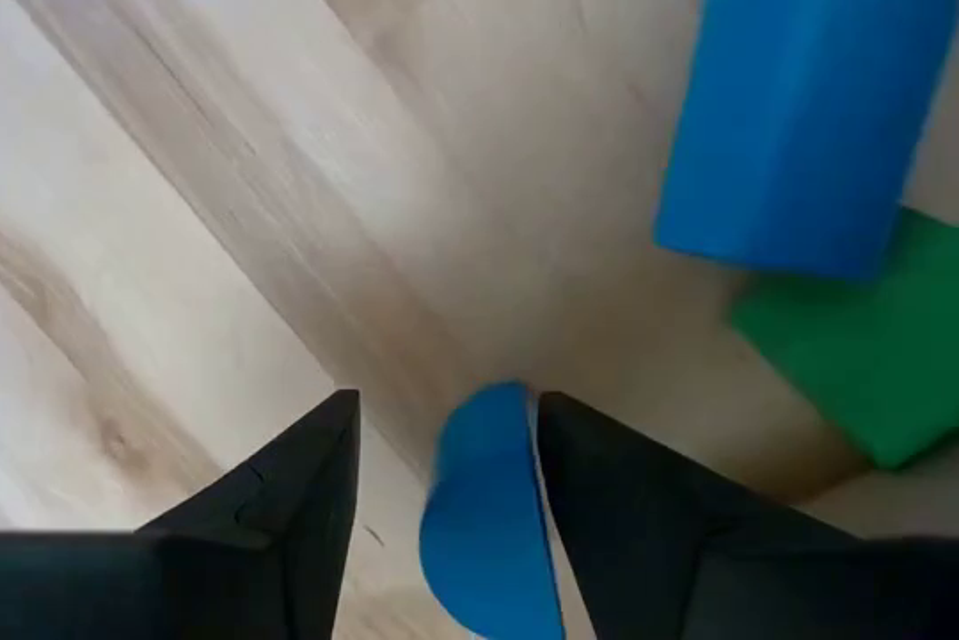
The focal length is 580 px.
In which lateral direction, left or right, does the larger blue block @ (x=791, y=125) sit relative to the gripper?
It's right for the larger blue block @ (x=791, y=125).

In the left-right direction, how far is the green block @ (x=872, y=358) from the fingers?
Best guess: 6.4 cm to the right.

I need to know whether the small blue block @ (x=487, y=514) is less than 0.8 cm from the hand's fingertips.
Nope.

